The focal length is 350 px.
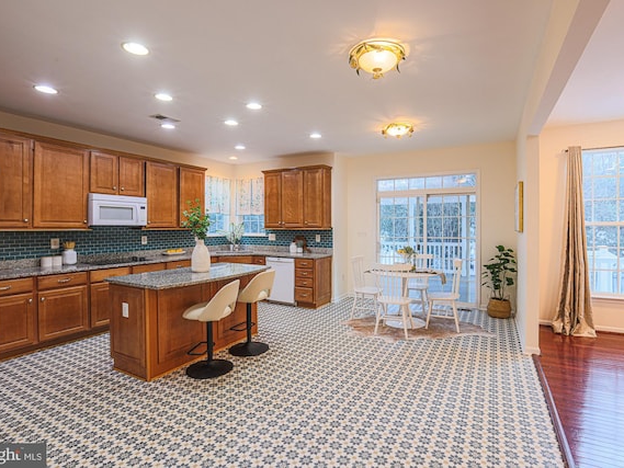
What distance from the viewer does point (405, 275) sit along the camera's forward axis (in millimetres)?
4382

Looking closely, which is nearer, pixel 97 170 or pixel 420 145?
pixel 97 170

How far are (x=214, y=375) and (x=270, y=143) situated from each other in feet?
11.9

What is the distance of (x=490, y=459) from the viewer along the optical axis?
2.03m

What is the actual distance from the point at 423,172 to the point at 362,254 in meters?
1.84

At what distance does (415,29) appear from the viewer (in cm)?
230

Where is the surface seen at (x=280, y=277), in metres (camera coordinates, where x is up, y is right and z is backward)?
(-0.77, -0.55, -6.12)

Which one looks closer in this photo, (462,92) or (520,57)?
(520,57)

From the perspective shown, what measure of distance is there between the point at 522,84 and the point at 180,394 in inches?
161

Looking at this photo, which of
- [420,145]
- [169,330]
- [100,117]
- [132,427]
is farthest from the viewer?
[420,145]

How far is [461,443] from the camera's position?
219cm

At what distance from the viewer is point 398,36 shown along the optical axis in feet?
7.84

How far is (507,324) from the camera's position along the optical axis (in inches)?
185

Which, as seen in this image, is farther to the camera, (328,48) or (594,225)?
(594,225)

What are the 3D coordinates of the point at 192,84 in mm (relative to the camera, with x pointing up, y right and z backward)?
(1394, -1113, -3273)

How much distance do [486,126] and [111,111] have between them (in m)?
4.62

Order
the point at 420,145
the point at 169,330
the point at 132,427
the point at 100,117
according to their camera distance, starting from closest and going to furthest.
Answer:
the point at 132,427, the point at 169,330, the point at 100,117, the point at 420,145

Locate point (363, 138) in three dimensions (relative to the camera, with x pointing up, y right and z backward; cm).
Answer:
(144, 79, -521)

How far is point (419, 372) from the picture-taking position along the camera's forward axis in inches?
128

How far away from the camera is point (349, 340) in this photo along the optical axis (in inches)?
164

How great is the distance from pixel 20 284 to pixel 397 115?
4.54 m

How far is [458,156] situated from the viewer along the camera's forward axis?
5.66m

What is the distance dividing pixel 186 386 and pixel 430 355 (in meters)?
2.42
